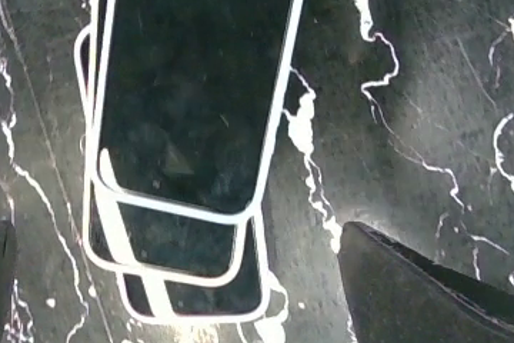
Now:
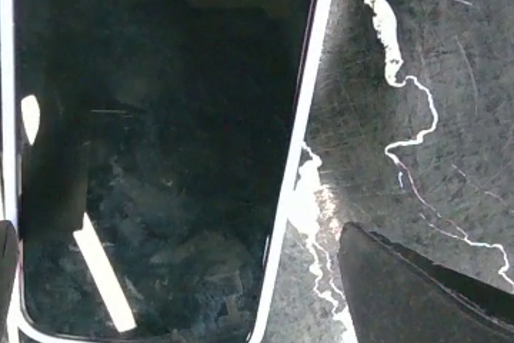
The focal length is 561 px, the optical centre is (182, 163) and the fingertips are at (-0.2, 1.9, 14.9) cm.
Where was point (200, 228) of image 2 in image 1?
[220, 113]
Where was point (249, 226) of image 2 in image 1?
[253, 113]
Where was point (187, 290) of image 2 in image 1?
[210, 159]
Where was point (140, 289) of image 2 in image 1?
[178, 157]
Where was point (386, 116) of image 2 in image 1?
[361, 62]
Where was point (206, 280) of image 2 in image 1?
[223, 153]
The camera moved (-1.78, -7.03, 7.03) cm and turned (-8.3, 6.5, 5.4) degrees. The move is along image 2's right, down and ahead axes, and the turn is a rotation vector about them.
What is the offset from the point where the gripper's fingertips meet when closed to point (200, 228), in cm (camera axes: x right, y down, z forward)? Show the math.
Match in image 1: (220, 113)
Lens distortion: small
With the camera's turn undone = (220, 113) rotated by (8.3, -6.5, -5.4) degrees = (148, 29)
Shift in y = 29 - 228 = -199 px
Pixels from centre = 29 - 163 = -134 px
Depth = (focal length * move down - pixels from centre * move ahead) / shift = (561 * (-7.03) - (-134) * 7.03) / (-199) = (-3943.83 - (-942.02)) / (-199) = -3001.81 / (-199) = 15.1 cm
Right of the camera = (x - centre x) * depth / focal length = (200 - 182) * 15.1 / 561 = 0.5 cm
Down from the camera = (y - centre y) * depth / focal length = (228 - 163) * 15.1 / 561 = 1.7 cm
From the fingertips = (right, down, depth) - fingertips = (0.5, 1.7, 15.1) - (-0.2, 1.9, 14.9) = (0.7, -0.2, 0.2) cm
Would the fingertips close on that exact spot? yes
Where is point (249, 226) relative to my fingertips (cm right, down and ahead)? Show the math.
Match in image 1: (253, 113)
Lens distortion: small
With the camera's turn undone = (253, 113) rotated by (8.3, -6.5, -5.4) degrees = (181, 27)
Shift in y = 27 - 226 = -199 px
Pixels from centre = 27 - 163 = -136 px
Depth = (focal length * move down - pixels from centre * move ahead) / shift = (561 * (-7.03) - (-136) * 7.03) / (-199) = (-3943.83 - (-956.08)) / (-199) = -2987.75 / (-199) = 15.0 cm
Right of the camera = (x - centre x) * depth / focal length = (249 - 182) * 15.0 / 561 = 1.8 cm
Down from the camera = (y - centre y) * depth / focal length = (226 - 163) * 15.0 / 561 = 1.7 cm
From the fingertips = (right, down, depth) - fingertips = (1.8, 1.7, 15.0) - (-0.2, 1.9, 14.9) = (2.0, -0.2, 0.1) cm
Would the fingertips close on that exact spot? yes
